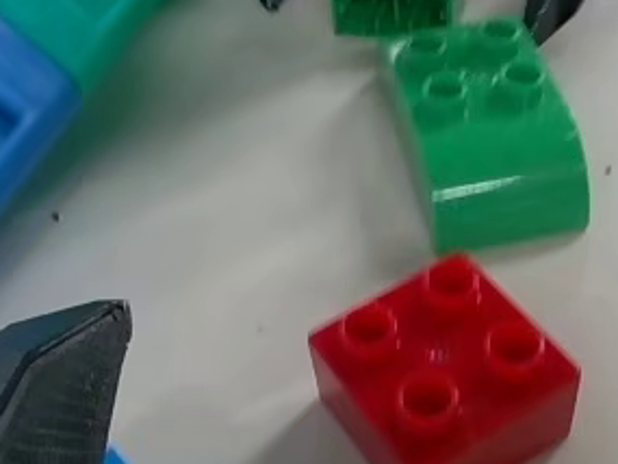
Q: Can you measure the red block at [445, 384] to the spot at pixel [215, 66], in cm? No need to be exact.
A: Around 13 cm, point to point.
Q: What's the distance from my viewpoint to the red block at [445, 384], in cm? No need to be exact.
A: The red block at [445, 384] sits about 12 cm away.
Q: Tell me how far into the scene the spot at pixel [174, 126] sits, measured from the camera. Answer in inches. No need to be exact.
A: It's roughly 8 in from the lens.
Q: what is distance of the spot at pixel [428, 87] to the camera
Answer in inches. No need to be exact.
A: It's roughly 7 in from the lens.
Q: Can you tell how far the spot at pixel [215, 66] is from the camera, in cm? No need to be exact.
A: 23 cm or so.
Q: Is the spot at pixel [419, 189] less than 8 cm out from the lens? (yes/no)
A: no
